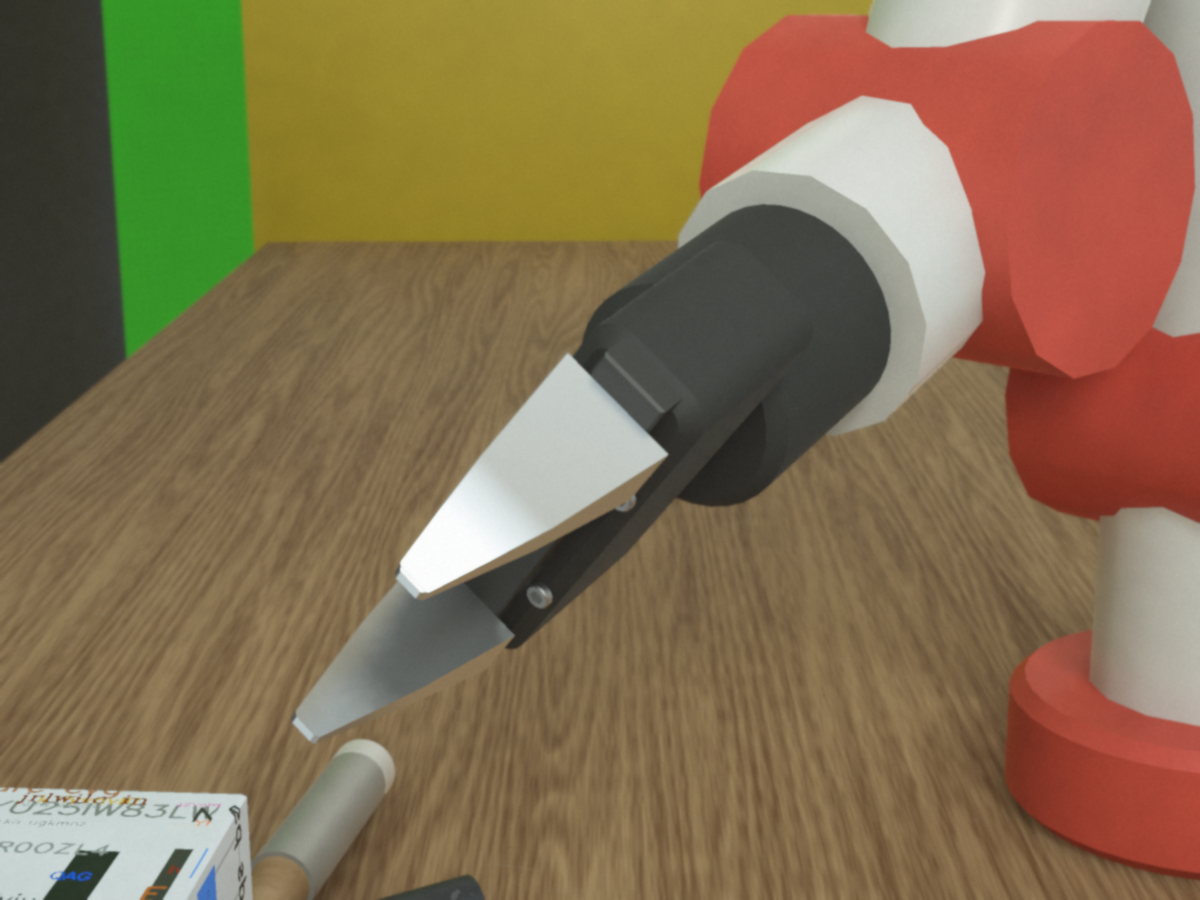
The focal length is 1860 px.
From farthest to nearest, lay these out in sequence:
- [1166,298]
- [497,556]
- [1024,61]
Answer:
[1166,298] → [1024,61] → [497,556]

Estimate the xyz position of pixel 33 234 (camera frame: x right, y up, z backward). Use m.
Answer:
(-0.411, 0.156, -1.348)

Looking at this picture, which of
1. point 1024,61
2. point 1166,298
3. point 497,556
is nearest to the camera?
point 497,556

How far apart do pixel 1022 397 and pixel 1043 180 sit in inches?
4.36

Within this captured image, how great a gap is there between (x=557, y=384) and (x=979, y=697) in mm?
335

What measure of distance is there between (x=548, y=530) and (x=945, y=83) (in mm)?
165

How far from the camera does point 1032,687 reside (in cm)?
50.6

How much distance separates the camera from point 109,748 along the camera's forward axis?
55.5cm

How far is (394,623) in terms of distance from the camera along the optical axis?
1.075ft

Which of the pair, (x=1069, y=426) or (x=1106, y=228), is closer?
(x=1106, y=228)

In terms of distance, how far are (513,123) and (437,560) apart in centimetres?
129.5

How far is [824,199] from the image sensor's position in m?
0.369

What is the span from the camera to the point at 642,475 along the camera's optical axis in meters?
0.294

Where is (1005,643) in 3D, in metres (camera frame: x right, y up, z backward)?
(0.139, -0.066, -0.637)

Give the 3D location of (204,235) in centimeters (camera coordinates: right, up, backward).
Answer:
(-66.5, 36.0, -312.1)

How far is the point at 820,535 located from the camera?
29.84 inches

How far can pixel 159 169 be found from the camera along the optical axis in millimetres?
3049

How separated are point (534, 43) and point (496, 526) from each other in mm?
1288

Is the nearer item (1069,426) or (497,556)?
(497,556)

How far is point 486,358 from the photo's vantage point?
1099 mm

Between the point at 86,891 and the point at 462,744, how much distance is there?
0.257 m

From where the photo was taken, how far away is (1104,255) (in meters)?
0.408

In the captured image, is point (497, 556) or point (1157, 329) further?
point (1157, 329)
